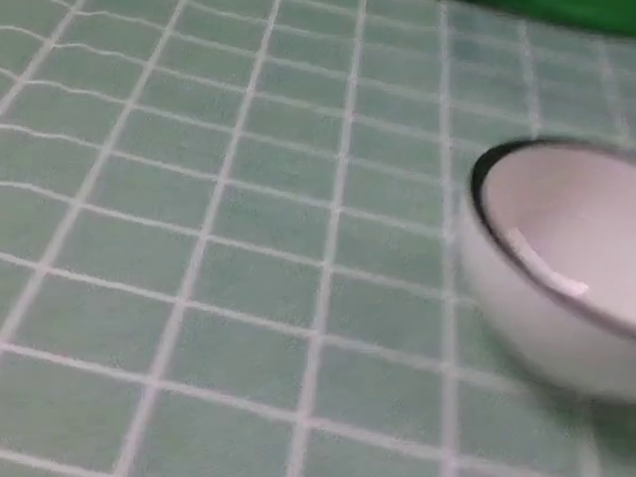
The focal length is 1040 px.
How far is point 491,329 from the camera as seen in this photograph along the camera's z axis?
0.344m

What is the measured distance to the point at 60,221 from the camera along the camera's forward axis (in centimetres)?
36.5

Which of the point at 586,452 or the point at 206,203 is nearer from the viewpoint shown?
the point at 586,452

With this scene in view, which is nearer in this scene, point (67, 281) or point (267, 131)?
point (67, 281)

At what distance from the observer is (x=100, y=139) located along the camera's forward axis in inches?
16.24

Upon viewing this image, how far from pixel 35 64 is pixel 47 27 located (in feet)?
0.122

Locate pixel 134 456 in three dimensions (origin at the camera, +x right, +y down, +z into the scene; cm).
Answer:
(-5.0, 6.0, 29.1)

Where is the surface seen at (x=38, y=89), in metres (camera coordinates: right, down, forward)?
(-0.116, -0.062, 0.432)

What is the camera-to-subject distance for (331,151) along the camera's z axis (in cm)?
44.8

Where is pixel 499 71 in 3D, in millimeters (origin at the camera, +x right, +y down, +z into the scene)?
(98, -90, 556)

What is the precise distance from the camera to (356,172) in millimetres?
439

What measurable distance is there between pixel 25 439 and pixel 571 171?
0.218 metres

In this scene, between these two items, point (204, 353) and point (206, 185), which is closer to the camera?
point (204, 353)

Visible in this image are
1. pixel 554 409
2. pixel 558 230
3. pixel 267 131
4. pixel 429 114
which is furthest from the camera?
pixel 429 114

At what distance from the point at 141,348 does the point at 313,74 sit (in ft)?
0.708

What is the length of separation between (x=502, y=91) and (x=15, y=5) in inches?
9.65

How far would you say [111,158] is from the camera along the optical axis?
0.404 meters

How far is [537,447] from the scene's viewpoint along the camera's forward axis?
0.336 m

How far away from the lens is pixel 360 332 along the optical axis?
357 mm

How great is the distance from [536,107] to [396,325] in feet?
0.689

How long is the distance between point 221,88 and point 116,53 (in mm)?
51

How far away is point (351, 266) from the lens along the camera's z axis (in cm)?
38.6

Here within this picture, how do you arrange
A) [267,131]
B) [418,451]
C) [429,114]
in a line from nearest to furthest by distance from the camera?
[418,451]
[267,131]
[429,114]
